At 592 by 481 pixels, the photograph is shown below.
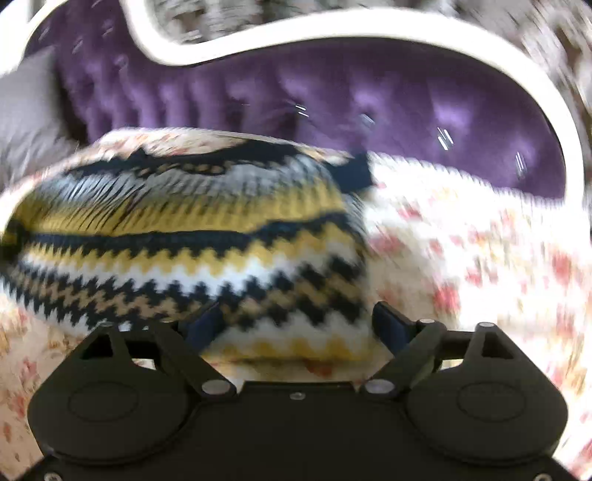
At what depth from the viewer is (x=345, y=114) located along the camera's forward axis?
0.298 meters

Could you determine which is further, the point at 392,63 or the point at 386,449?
the point at 392,63

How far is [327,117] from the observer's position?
12.19 inches

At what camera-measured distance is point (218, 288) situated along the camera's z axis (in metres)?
0.156

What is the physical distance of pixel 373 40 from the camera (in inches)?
9.83

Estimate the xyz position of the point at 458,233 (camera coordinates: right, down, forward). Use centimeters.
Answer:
(13.1, -0.9, 20.2)

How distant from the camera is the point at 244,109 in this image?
36.0 centimetres

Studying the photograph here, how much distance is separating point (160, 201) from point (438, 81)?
30.4 cm

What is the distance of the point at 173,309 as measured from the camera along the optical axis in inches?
5.72

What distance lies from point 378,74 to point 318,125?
99 mm

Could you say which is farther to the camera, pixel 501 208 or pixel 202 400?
pixel 501 208

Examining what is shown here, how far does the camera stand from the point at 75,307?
0.140 meters

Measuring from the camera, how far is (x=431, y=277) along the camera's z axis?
0.167m

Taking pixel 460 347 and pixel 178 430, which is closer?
pixel 178 430

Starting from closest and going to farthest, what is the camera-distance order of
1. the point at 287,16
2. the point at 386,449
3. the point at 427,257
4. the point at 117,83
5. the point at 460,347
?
the point at 386,449 < the point at 460,347 < the point at 427,257 < the point at 287,16 < the point at 117,83

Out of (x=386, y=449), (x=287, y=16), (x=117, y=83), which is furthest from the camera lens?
(x=117, y=83)

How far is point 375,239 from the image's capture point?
7.79 inches

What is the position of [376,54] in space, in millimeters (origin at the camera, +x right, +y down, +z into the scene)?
(88, -216, 250)

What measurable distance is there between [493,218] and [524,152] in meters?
0.104

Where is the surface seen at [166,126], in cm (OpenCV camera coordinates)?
(-25.2, -22.4, 44.5)

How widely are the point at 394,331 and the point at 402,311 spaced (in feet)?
0.163

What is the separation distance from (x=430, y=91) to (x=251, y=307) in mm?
279

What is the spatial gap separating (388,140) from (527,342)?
0.830 feet
